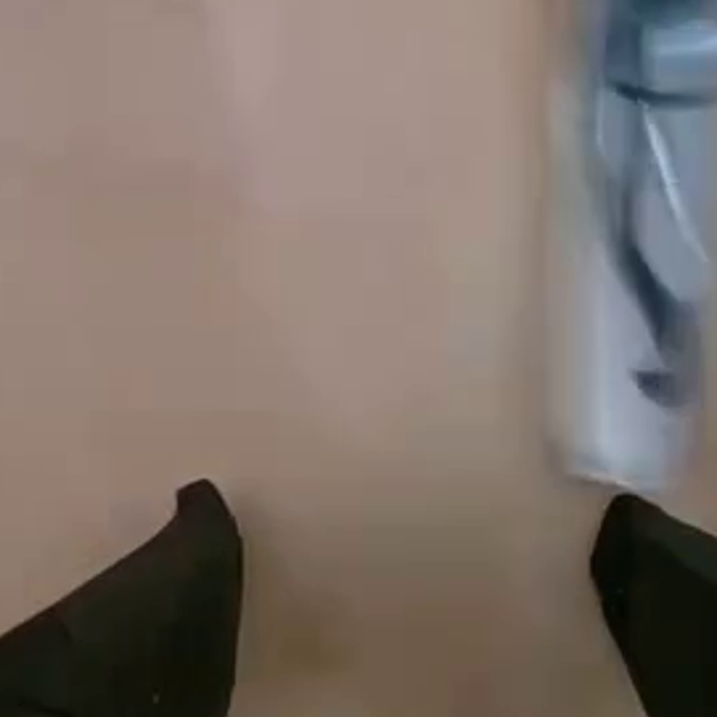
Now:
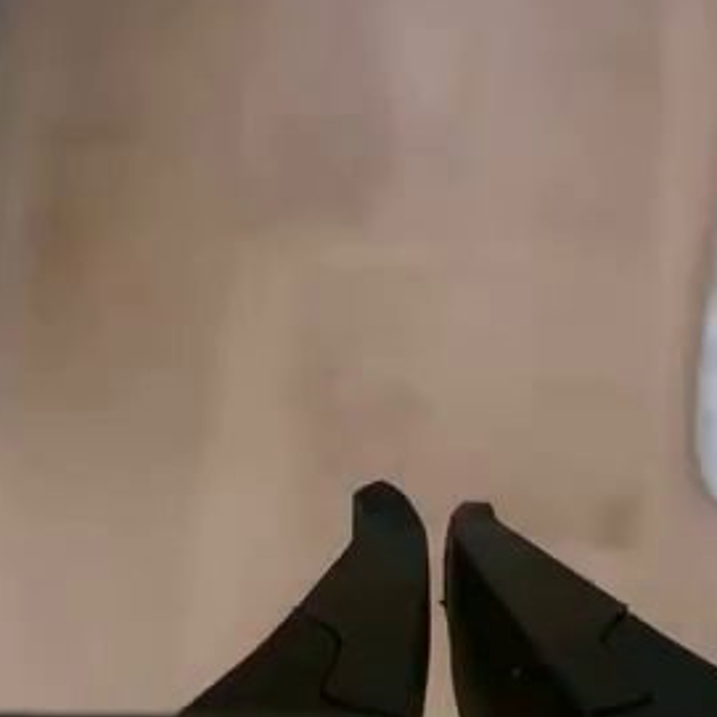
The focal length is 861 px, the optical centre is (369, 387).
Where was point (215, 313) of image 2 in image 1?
out of view
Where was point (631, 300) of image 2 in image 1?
[238, 300]
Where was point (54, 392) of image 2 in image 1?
out of view
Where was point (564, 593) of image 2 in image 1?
on the gripper
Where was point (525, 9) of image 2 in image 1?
out of view
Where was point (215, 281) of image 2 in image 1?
out of view
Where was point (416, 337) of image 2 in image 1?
out of view
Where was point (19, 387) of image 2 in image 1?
out of view
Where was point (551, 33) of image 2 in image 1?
out of view
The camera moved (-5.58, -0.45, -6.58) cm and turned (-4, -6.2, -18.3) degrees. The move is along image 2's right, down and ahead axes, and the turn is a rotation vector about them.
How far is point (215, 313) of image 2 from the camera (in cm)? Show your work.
Match in image 1: out of view, so can't triangulate
Estimated depth ≈ 19.2 cm
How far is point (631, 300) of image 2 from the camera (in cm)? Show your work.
Match in image 1: (238, 300)
Lens distortion: small
Without the rotation = (238, 300) rotated by (4, 6.2, 18.3) degrees = (373, 218)
Parallax in x = 373 − 631 = -258 px
Pixels from centre = 373 − 369 = 4 px
Depth = (focal length × move right − pixels from centre × move ahead) ÷ parallax = (861 × (-5.58) − 4 × (-6.58)) ÷ (-258) = (-4804.38 − (-26.32)) ÷ (-258) = -4778.06 ÷ (-258) = 18.5 cm
